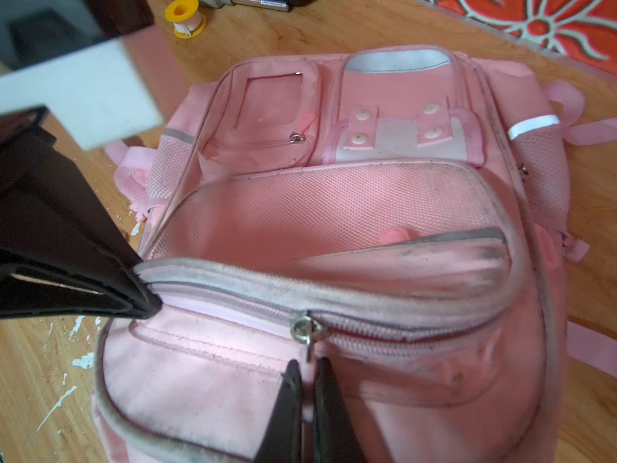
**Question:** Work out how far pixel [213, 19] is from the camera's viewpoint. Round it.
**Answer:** Looks like 42 cm.

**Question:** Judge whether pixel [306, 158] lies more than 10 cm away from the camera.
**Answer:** Yes

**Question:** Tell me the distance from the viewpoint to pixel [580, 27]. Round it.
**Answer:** About 30 cm from the camera.

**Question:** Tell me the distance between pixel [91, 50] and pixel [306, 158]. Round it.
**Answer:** Looks like 15 cm.

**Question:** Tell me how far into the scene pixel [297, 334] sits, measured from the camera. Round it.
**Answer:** 9 cm, roughly.

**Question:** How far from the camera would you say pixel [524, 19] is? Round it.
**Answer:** Estimated at 33 cm.

